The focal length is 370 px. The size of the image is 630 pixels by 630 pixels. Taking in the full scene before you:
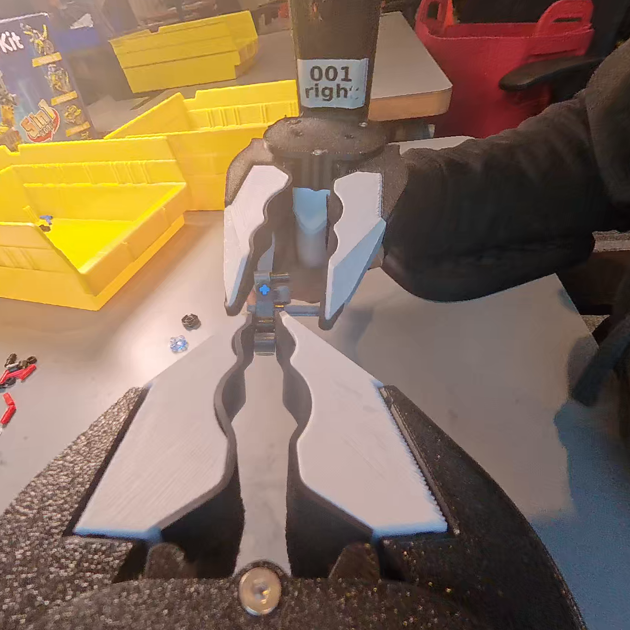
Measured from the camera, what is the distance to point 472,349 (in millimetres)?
292

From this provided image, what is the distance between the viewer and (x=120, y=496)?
6.2 cm

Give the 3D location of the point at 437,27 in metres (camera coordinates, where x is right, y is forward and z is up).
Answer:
(0.321, 1.169, 0.781)

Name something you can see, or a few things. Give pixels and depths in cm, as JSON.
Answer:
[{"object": "grey table", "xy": [428, 367], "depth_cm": 28.0}]

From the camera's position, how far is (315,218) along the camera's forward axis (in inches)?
9.31

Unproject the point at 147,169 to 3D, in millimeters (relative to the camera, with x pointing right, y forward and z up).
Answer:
(-212, 464, 179)

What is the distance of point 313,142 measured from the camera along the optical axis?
0.754ft

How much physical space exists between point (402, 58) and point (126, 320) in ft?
2.554

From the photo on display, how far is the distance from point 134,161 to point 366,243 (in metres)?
0.412

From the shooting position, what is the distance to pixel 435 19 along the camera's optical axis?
1180 mm

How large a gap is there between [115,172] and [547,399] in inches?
20.58

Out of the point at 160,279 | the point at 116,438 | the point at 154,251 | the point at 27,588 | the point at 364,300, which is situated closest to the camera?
the point at 27,588

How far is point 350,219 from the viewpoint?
0.610 feet

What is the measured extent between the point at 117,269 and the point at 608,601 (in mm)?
418

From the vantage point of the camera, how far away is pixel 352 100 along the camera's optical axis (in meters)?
0.246

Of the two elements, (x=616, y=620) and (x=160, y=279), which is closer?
(x=616, y=620)

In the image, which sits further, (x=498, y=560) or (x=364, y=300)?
(x=364, y=300)

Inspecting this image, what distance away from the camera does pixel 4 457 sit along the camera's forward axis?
23.5 centimetres
